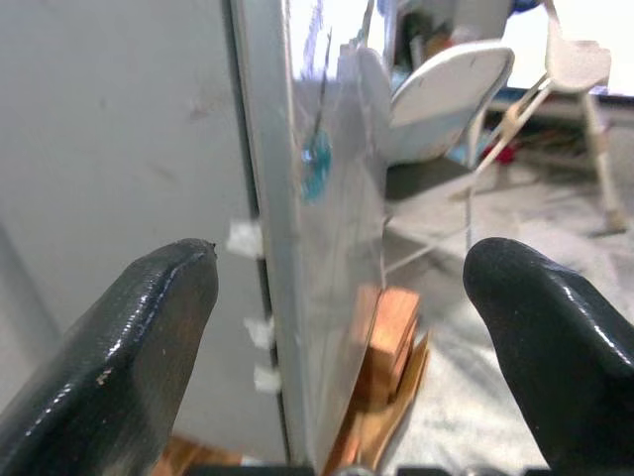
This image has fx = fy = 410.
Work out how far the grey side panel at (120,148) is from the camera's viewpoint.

Estimated at 376 mm.

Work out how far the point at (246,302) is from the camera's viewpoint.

Estimated at 424 mm.

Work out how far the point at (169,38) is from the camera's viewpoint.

Estimated at 294 mm.

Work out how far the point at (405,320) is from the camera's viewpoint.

Estimated at 936 mm.

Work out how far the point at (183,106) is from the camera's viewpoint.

Estimated at 322 mm.

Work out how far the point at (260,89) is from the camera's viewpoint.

Estimated at 300 mm.

